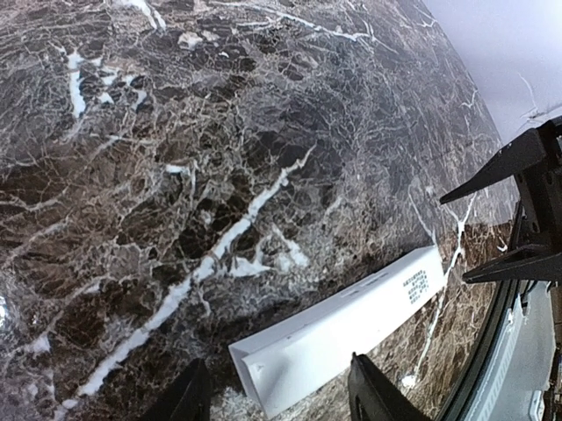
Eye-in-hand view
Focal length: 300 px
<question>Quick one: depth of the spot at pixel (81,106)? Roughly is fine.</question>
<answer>4 inches.</answer>
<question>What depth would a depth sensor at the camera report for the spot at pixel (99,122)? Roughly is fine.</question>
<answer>5 inches.</answer>
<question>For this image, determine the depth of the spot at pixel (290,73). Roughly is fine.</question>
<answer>7 inches.</answer>
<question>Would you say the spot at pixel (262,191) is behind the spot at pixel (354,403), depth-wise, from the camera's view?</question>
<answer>Yes.</answer>
